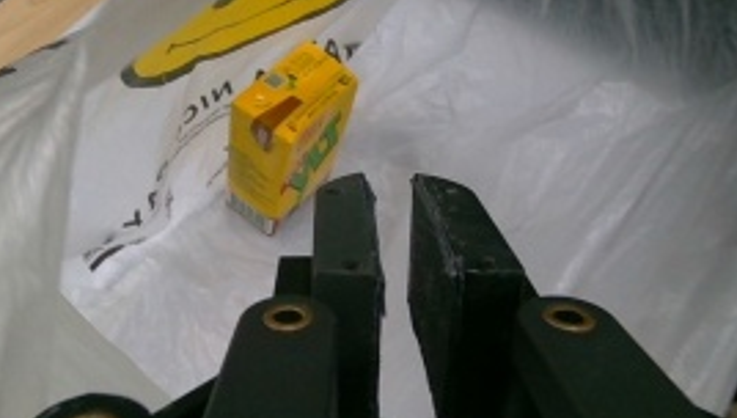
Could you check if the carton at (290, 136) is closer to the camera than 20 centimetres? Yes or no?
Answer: no
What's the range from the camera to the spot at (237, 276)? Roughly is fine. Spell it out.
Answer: thirty-seven centimetres
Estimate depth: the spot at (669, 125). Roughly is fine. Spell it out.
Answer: fifty centimetres
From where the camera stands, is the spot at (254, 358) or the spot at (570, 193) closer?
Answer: the spot at (254, 358)
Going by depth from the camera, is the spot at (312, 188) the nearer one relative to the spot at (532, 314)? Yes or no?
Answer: no
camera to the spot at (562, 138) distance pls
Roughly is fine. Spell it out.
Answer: forty-eight centimetres
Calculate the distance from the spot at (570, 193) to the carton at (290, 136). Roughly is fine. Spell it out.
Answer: twenty-five centimetres
